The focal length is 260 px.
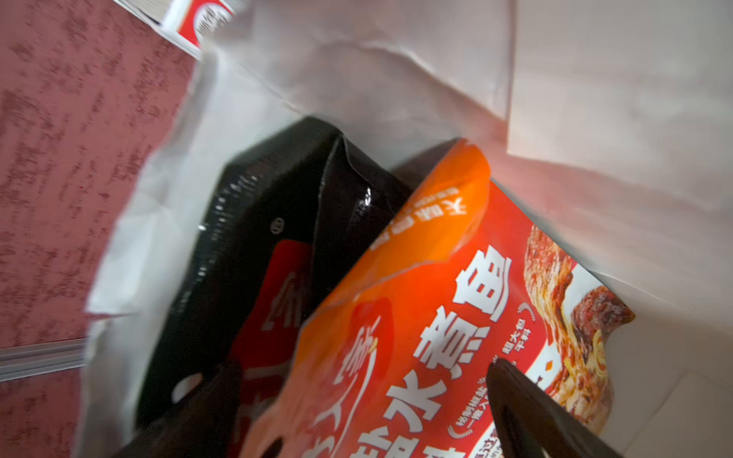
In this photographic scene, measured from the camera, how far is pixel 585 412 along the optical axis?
16.8 centimetres

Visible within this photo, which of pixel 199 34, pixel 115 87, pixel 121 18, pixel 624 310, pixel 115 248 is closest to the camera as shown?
pixel 115 248

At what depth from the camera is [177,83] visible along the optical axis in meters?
0.343

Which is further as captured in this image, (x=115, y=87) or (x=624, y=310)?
(x=115, y=87)

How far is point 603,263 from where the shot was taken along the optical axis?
13.5cm

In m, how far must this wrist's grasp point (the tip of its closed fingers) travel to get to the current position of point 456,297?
0.044

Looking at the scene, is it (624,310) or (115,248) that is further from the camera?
(624,310)

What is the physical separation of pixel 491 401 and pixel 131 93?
1.504 ft

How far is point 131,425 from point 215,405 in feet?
0.066

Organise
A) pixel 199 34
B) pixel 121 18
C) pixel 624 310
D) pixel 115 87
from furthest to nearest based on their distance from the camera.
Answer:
pixel 115 87 → pixel 121 18 → pixel 624 310 → pixel 199 34

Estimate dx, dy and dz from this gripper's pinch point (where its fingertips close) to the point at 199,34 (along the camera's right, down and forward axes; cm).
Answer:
(-9.2, -15.2, 4.9)

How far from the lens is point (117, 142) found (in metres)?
0.339

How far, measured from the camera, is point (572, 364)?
0.147 meters

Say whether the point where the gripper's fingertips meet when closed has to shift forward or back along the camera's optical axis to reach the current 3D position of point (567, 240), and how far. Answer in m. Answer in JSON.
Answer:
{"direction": "forward", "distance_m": 0.035}

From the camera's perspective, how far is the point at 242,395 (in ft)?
0.277

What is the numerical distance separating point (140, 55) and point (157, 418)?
0.397 metres

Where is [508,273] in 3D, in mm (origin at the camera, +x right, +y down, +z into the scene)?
(63, 19, 113)

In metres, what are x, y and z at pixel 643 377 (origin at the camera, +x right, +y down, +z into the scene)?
(0.215, 0.108, 0.198)

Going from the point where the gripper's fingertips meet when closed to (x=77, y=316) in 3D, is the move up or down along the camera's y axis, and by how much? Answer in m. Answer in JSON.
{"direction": "down", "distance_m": 0.092}

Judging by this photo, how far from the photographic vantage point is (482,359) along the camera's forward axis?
110 millimetres

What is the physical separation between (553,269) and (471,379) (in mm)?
69

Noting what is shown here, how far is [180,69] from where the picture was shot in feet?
1.102

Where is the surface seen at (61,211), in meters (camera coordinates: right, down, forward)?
(-0.404, -0.020, 0.343)

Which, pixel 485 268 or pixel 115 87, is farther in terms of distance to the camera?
pixel 115 87

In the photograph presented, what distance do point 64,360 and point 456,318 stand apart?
664 millimetres

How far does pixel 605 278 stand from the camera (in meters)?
0.151

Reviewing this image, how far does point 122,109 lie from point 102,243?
20.5 cm
